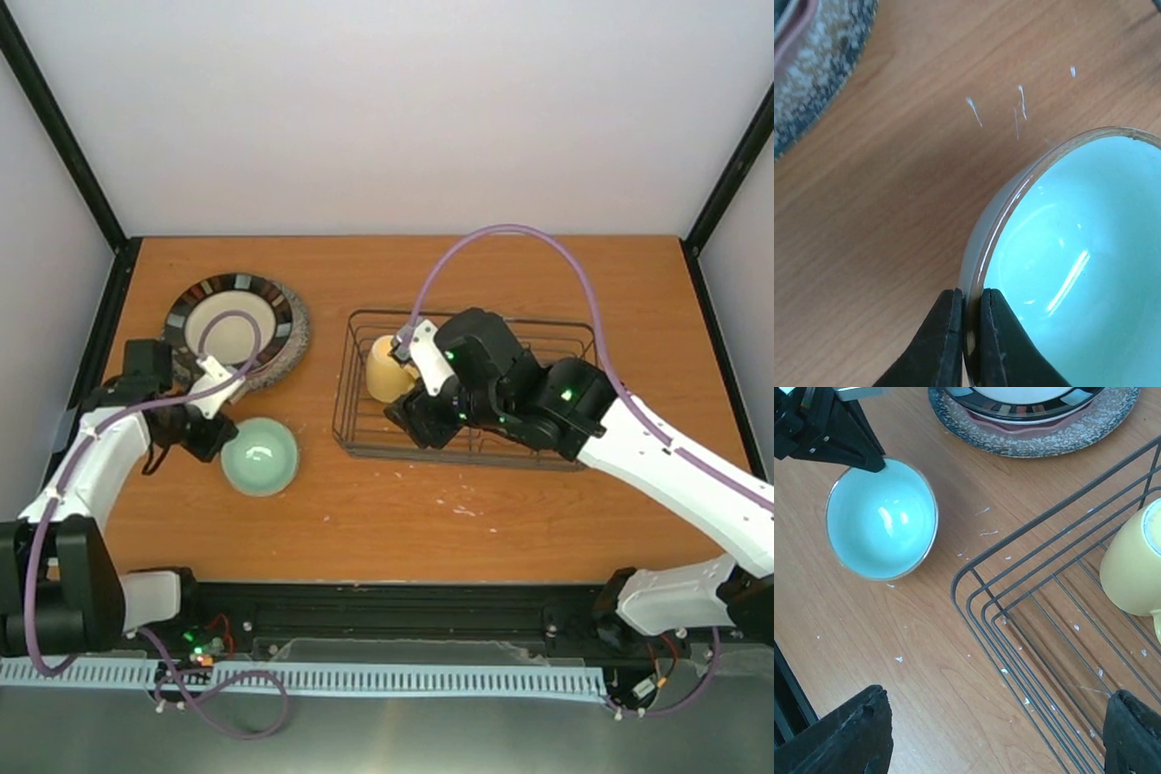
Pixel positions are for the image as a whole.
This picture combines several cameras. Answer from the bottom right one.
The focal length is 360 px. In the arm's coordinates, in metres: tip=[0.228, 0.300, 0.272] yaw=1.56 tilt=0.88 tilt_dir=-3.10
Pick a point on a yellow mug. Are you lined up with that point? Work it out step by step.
Yellow mug: pixel (1160, 556)
Going straight down, the gripper lands at: (1019, 718)
Offset right in the image ≈ 0.103 m
Offset up in the image ≈ 0.103 m
Image right, in the arm's axes = (cos(yaw), sin(yaw)) = (cos(1.56), sin(1.56)) = (0.011, 1.000)
Image up, in the arm's axes = (-sin(yaw), cos(yaw)) = (-1.000, 0.011)
Move = offset right × image right + offset up × image up = 0.103 × (0.011, 1.000) + 0.103 × (-1.000, 0.011) = (-0.102, 0.104) m
Target = tip + move = (0.228, 0.300) + (-0.102, 0.104) = (0.126, 0.404) m
Distance to move = √((-0.102)² + 0.104²) = 0.146 m
Lined up (within 0.02 m)? 0.146 ≥ 0.02, so no
